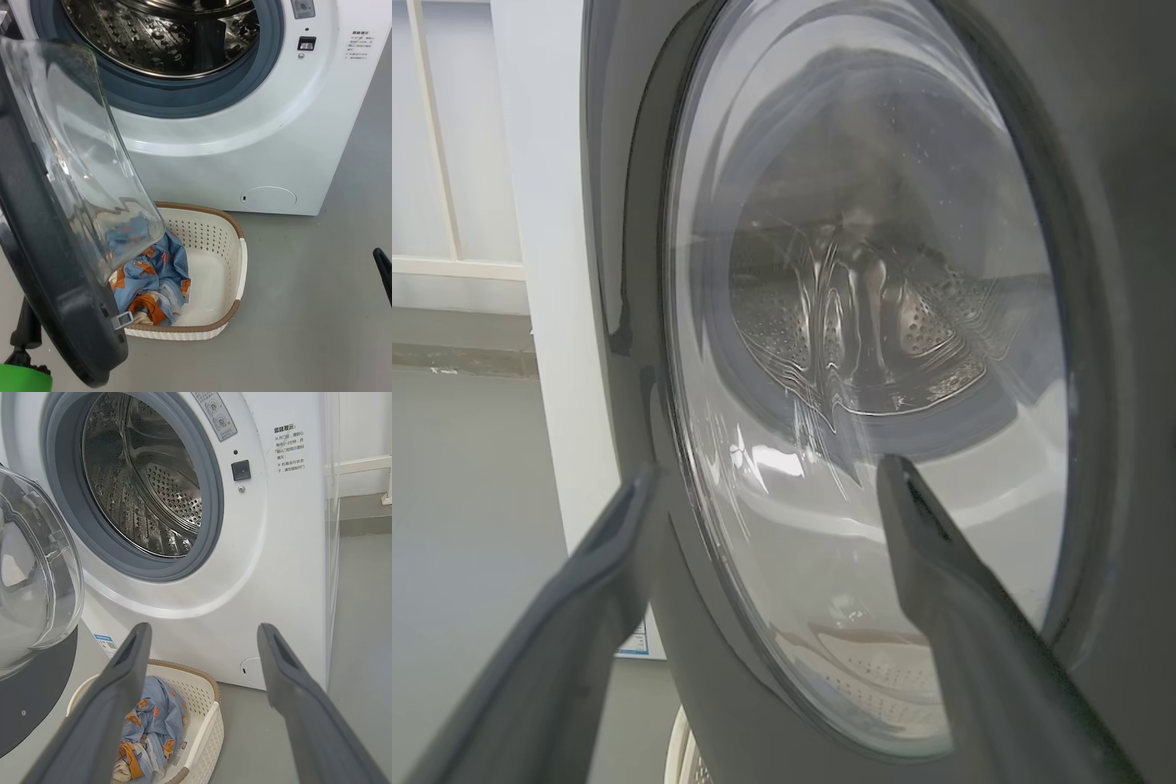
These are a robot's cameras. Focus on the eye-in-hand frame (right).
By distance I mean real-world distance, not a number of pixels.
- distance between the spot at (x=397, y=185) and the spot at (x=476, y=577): 34 inches
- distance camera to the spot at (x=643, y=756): 20 inches
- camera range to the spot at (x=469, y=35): 37 inches
